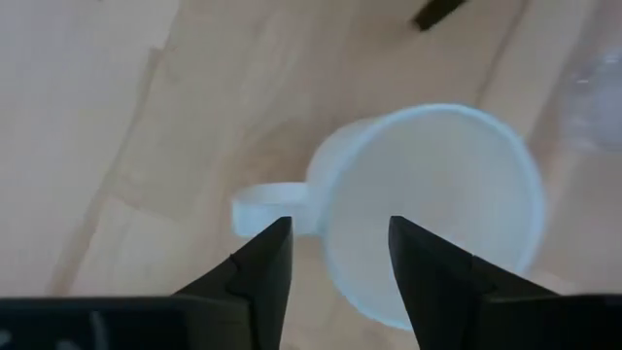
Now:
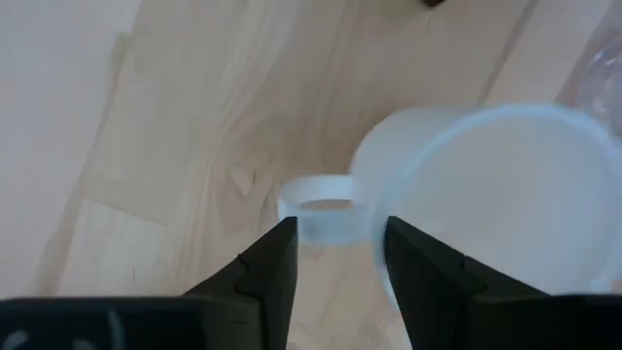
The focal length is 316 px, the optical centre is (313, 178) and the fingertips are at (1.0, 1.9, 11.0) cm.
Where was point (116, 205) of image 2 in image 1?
[137, 205]
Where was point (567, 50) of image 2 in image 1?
[545, 69]
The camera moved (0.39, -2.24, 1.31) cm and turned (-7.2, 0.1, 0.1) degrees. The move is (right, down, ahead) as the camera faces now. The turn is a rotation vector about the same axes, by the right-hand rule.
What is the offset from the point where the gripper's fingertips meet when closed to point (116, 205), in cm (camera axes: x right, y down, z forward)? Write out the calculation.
Match in image 1: (137, 205)
Lens distortion: small
Without the rotation = (137, 205) rotated by (7.2, -0.1, -0.1) degrees = (137, 166)
Parallax in y = 166 − 205 = -39 px
Pixels from centre = 166 − 178 = -12 px
Depth = (focal length × move down − pixels from centre × move ahead) / parallax = (316 × (-2.24) − (-12) × 1.31) / (-39) = (-707.84 − (-15.72)) / (-39) = -692.12 / (-39) = 17.7 cm
Right of the camera ≈ -11.2 cm
Down from the camera ≈ 1.6 cm
From the fingertips = (right, down, depth) − fingertips = (-11.2, 1.6, 17.7) − (1.0, 1.9, 11.0) = (-12.2, -0.3, 6.7) cm
Between the fingers? no
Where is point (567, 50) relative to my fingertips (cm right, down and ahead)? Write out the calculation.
Match in image 1: (545, 69)
Lens distortion: small
Without the rotation = (545, 69) rotated by (7.2, -0.1, -0.1) degrees = (556, 22)
Parallax in y = 22 − 50 = -28 px
Pixels from centre = 22 − 178 = -156 px
Depth = (focal length × move down − pixels from centre × move ahead) / parallax = (316 × (-2.24) − (-156) × 1.31) / (-28) = (-707.84 − (-204.36)) / (-28) = -503.48 / (-28) = 18.0 cm
Right of the camera ≈ 14.7 cm
Down from the camera ≈ -7.4 cm
From the fingertips = (right, down, depth) − fingertips = (14.7, -7.4, 18.0) − (1.0, 1.9, 11.0) = (13.7, -9.3, 7.0) cm
Between the fingers? no
